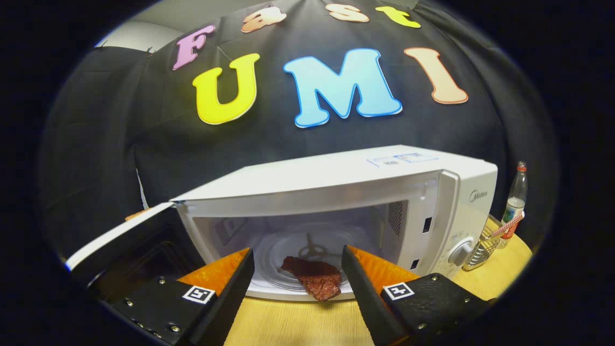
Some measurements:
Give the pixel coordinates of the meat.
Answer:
(314, 282)
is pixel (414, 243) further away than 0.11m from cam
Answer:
Yes.
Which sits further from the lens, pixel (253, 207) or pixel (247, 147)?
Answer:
Pixel (247, 147) sits farther back.
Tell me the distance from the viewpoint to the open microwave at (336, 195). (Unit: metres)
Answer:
The camera is 0.151m from the open microwave at (336, 195).
